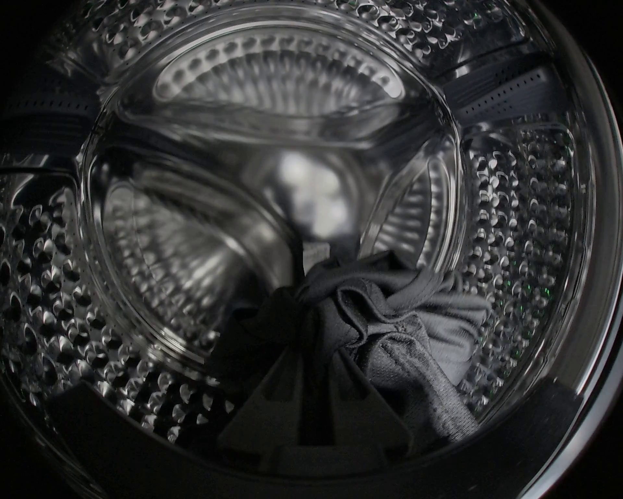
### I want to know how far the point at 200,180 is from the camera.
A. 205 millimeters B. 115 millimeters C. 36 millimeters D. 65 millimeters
B

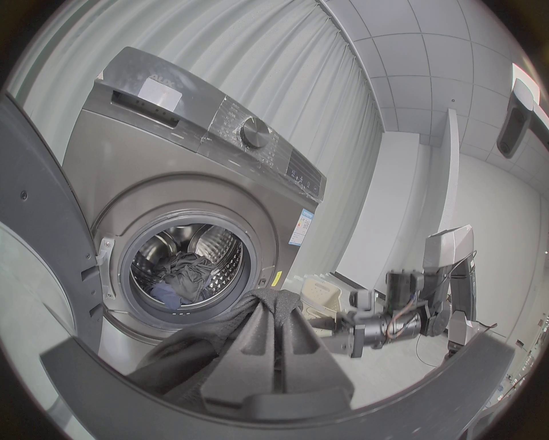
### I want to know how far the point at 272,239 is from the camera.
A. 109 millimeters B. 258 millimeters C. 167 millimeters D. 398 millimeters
D

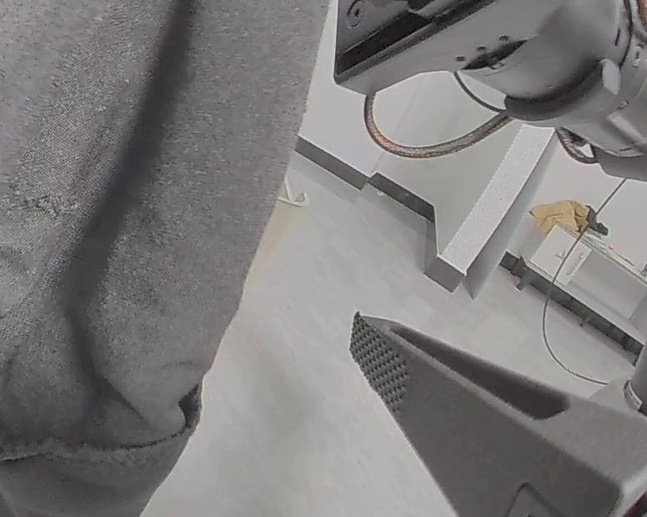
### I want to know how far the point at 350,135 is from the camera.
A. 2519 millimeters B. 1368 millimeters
A

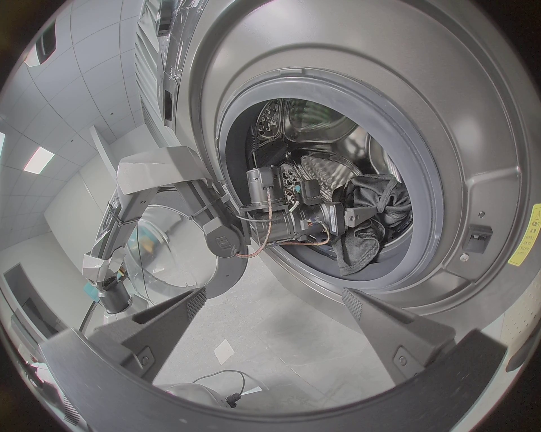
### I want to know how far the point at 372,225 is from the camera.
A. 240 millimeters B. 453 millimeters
A

